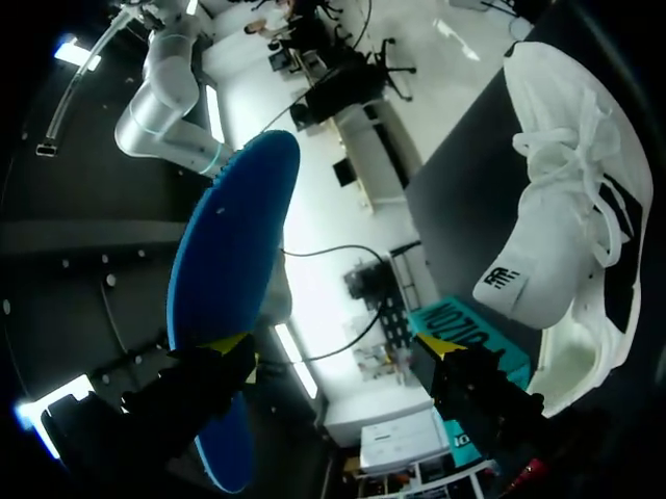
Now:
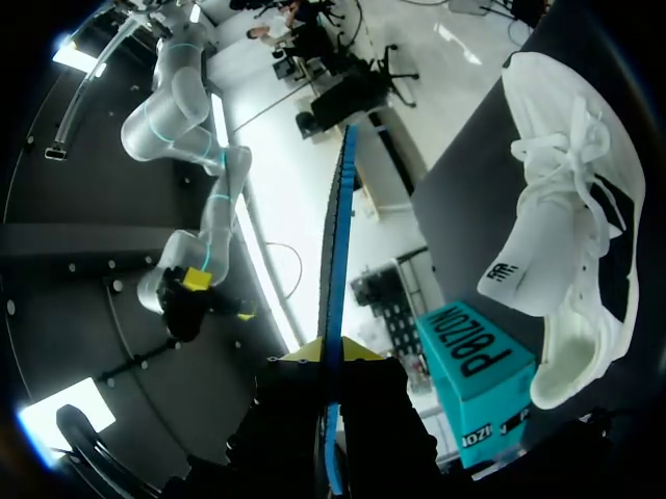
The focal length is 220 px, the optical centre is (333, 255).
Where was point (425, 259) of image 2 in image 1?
[418, 253]
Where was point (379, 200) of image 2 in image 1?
[373, 193]
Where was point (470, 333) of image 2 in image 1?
[464, 330]
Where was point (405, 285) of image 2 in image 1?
[398, 279]
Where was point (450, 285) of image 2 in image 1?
[443, 280]
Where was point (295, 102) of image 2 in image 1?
[289, 94]
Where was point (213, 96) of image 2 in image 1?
[208, 88]
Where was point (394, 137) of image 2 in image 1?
[390, 131]
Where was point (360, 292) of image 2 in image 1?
[353, 285]
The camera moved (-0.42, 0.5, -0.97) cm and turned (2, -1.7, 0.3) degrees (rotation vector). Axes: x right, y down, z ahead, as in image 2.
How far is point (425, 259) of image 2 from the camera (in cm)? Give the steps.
Same point in image 1: (418, 253)
Lens distortion: small
With the camera's turn undone = (418, 253) rotated by (-2, 1.7, -0.3) degrees = (426, 260)
Parallax in x = 426 − 425 = 1 px, too small to triangulate
Estimated depth ≈ 294.9 cm
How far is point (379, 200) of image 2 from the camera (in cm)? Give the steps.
Same point in image 1: (373, 193)
Lens distortion: small
With the camera's turn undone = (373, 193) rotated by (-2, 1.7, -0.3) degrees = (379, 201)
Parallax in y = 201 − 200 = 1 px, too small to triangulate
Estimated depth ≈ 304.9 cm
